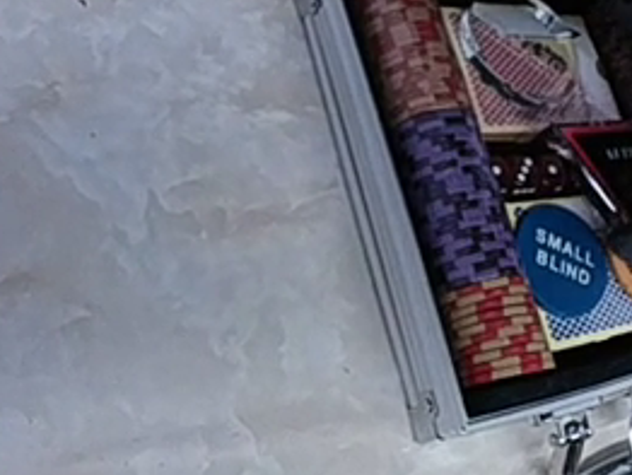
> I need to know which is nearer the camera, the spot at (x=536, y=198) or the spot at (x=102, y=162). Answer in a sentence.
The closer one is the spot at (x=102, y=162).
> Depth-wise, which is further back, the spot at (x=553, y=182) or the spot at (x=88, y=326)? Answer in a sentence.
It would be the spot at (x=553, y=182).
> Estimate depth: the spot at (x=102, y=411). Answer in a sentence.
The depth is 276 millimeters.
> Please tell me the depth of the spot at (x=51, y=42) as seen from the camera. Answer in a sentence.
The camera is 317 millimeters from the spot at (x=51, y=42).
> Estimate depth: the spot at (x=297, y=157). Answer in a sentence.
It's 344 millimeters away.
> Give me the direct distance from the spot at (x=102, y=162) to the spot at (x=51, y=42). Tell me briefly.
Roughly 55 millimeters.
